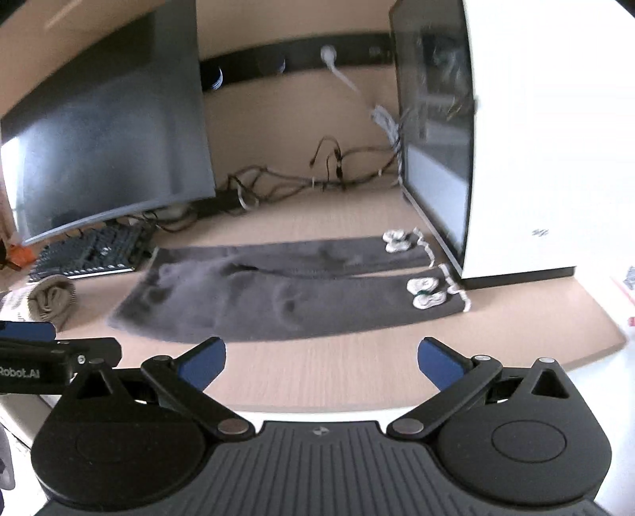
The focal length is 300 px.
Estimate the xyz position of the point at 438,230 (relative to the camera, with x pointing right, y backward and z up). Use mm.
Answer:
(174, -411, 61)

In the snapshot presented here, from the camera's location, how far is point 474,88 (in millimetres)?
211

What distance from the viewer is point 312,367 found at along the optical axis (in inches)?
10.82

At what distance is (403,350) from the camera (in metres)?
0.277

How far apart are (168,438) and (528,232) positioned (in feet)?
1.232

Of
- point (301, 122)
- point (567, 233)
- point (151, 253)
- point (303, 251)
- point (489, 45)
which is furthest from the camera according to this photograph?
point (301, 122)

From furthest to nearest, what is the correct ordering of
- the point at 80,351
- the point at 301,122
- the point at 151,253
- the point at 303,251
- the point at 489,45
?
the point at 301,122 → the point at 151,253 → the point at 303,251 → the point at 489,45 → the point at 80,351

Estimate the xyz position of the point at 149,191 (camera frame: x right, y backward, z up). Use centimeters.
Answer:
(-33.3, -49.3, 15.6)

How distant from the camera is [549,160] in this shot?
23.7 centimetres

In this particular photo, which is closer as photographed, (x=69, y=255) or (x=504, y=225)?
(x=504, y=225)

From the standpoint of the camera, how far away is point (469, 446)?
4.7cm

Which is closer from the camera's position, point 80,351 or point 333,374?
point 80,351

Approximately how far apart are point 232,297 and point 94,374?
0.301 meters

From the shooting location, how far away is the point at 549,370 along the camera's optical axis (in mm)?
71

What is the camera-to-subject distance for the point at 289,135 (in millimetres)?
624

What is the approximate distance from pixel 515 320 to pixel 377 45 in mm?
597

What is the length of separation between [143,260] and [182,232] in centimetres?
12.1

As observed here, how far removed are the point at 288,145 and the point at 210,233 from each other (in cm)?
26.9

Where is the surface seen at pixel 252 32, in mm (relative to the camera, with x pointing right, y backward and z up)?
(-153, -488, 532)

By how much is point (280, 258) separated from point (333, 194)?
304mm

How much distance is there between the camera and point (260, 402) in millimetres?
247

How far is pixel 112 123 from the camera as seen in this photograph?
1.394ft

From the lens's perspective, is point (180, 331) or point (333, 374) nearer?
point (333, 374)
